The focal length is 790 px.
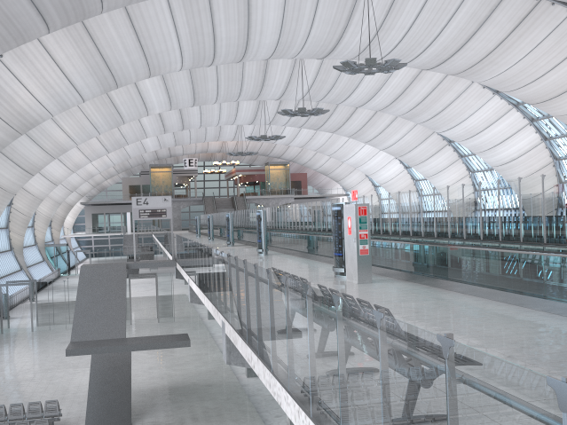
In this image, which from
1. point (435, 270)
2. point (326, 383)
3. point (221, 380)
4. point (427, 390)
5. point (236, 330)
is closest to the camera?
point (427, 390)

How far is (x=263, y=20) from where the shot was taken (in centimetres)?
4482

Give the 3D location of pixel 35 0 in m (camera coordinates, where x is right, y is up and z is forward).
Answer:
(-8.37, 7.18, 27.53)

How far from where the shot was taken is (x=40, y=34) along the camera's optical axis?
30775mm

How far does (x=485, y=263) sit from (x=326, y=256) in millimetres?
12447

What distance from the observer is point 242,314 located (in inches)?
406

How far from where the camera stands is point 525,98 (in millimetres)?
54136

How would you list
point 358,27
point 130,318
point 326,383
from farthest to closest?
point 130,318, point 358,27, point 326,383

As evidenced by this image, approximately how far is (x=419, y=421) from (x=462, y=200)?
15365 mm

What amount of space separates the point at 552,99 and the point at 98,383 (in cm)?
3724

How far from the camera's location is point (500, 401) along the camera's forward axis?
276 cm

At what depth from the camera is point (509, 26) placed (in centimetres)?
4634

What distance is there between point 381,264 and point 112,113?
4672 cm

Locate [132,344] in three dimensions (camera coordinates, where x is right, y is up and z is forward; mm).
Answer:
(-4493, -3965, 24030)

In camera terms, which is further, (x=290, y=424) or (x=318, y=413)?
(x=290, y=424)

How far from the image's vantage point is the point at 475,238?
1795 cm

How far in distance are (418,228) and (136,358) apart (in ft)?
69.5

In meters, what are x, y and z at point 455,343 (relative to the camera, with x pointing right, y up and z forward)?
(0.70, -0.54, 3.16)

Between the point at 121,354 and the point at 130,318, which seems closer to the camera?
the point at 121,354

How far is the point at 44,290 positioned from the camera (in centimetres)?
5049

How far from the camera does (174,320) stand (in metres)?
51.8

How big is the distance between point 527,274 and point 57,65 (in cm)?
3553

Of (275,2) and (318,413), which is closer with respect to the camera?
(318,413)
